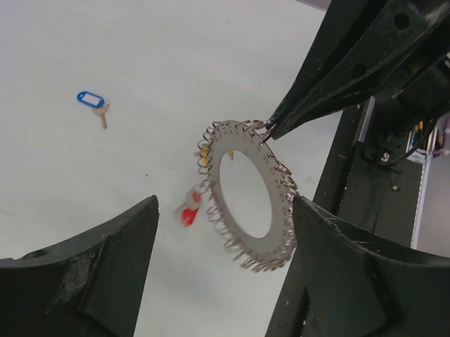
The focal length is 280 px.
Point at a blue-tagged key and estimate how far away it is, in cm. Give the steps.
Pixel: (86, 97)
Opposite edges: (78, 94), (103, 104)
Size in pixels = sqrt((103 - 78)^2 + (104 - 94)^2) = 27 px
Real size ≈ 4.8 cm
Depth = focal length * real size / size in pixels = 280 * 4.8 / 27 = 49.8 cm
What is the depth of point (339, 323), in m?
0.087
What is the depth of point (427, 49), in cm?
15.7
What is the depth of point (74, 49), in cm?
50.1
